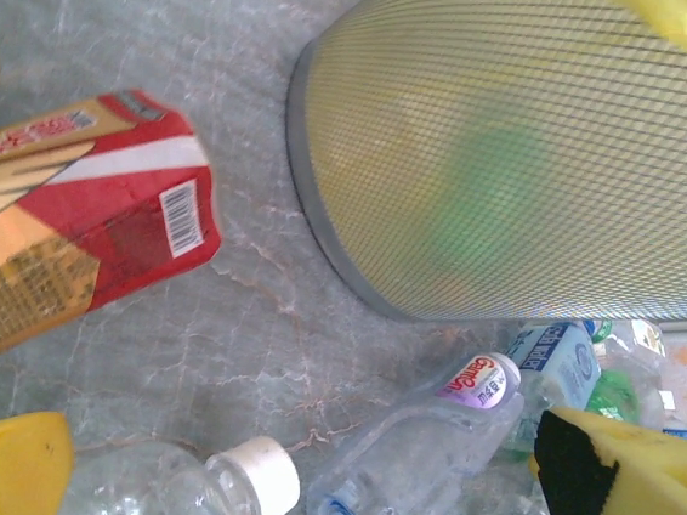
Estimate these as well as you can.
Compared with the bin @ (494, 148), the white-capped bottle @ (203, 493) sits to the left in the photo.
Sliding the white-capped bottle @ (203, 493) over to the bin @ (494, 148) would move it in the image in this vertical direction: up.
